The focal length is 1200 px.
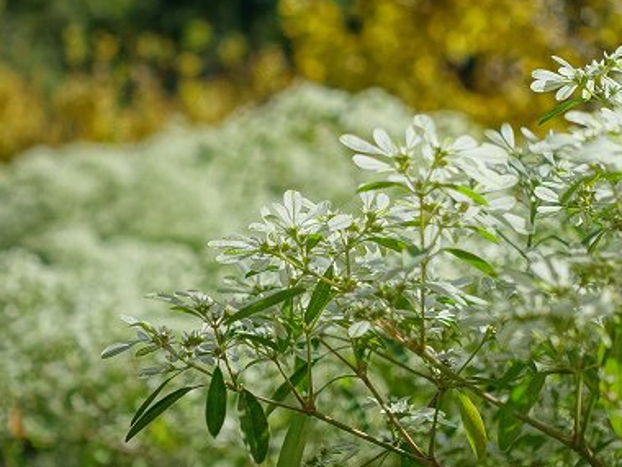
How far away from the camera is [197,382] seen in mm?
3318

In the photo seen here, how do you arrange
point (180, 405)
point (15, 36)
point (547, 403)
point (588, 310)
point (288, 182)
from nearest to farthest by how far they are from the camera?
point (588, 310), point (547, 403), point (180, 405), point (288, 182), point (15, 36)

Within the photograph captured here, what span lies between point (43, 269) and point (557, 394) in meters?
3.56

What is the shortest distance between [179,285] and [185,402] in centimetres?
96

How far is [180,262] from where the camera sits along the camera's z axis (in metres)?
4.64

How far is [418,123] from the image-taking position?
4.35 feet

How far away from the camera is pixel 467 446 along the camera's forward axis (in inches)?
89.0

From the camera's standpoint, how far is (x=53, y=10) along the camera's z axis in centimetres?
1431

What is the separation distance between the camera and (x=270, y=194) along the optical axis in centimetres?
620

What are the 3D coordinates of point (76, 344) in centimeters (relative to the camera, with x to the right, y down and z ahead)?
(-74, 35, 374)

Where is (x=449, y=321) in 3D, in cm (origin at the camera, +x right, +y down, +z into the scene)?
(17, 11, 151)

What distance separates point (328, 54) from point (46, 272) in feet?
13.8

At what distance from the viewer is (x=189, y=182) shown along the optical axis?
608 centimetres

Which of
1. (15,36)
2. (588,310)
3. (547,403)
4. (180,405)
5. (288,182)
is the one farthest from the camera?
(15,36)

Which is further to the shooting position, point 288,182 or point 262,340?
point 288,182

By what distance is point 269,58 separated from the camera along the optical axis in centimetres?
1306

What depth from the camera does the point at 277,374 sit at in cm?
289

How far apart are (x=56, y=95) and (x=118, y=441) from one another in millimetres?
11292

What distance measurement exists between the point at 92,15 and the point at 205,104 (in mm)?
2888

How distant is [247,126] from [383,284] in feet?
17.6

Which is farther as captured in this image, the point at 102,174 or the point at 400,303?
the point at 102,174

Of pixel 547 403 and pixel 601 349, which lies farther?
pixel 547 403

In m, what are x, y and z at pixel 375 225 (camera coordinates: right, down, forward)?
(0.08, -0.01, 1.42)
